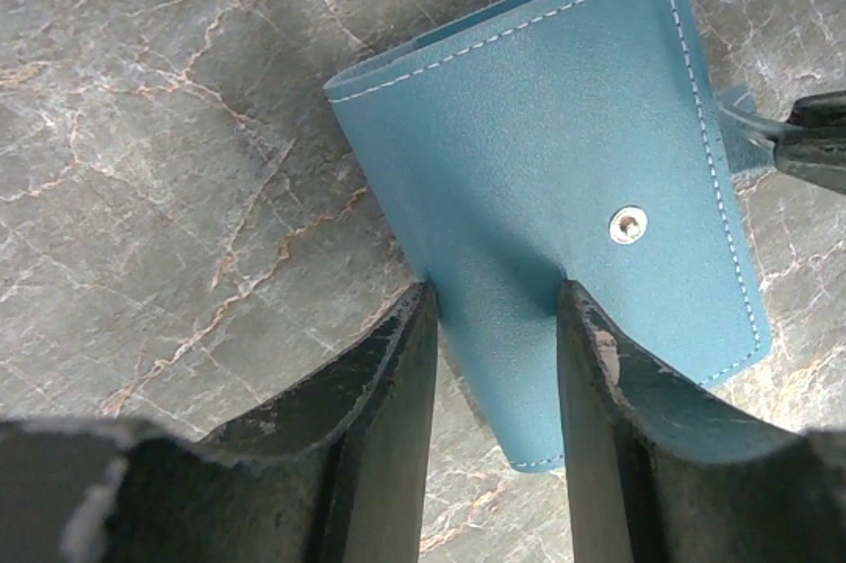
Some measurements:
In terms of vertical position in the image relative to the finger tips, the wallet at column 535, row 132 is further up.
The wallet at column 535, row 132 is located 0.039 metres from the end effector's fingertips.
